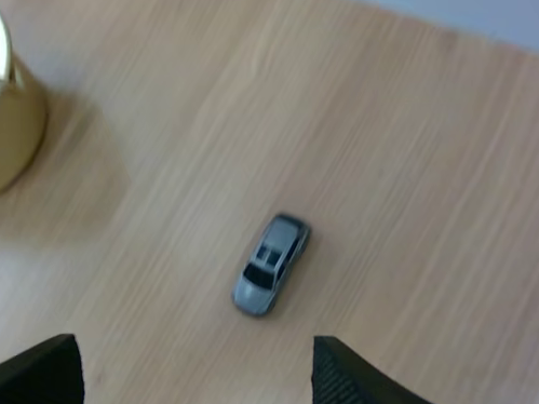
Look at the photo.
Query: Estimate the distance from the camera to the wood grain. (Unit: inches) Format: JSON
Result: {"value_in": 12.1}
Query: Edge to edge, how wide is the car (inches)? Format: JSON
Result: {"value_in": 1.0}
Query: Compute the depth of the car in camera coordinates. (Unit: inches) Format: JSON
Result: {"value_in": 9.8}
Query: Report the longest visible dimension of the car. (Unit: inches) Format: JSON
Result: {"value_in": 2.5}
